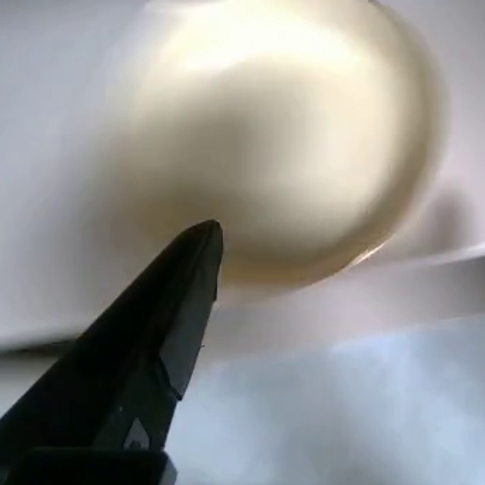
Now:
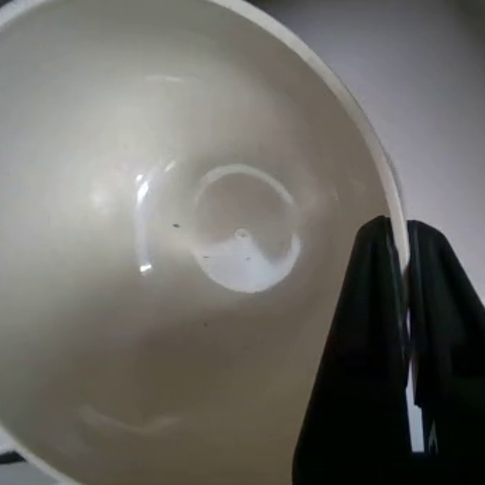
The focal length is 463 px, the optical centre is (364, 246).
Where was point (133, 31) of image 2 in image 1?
out of view
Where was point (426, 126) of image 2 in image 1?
[476, 39]
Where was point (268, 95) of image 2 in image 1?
out of view
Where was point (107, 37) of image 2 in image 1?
out of view
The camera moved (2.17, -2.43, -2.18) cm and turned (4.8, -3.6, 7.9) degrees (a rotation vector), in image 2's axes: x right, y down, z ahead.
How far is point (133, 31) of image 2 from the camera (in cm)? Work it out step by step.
Same point in image 1: out of view, so can't triangulate
Depth ≈ 13.6 cm
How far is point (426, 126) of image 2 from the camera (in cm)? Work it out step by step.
Same point in image 1: (476, 39)
Lens distortion: small
Corrected for the turn = (476, 39) rotated by (-4.8, 3.6, -7.9) degrees = (476, 66)
Disparity in y = 66 − 126 = -60 px
Pixels from centre = 66 − 246 = -180 px
Depth = (focal length × move down − pixels from centre × move ahead) / disparity = (463 × (-2.43) − (-180) × (-2.18)) / (-60) = (-1125.09 − 392.4) / (-60) = -1517.49 / (-60) = 25.3 cm
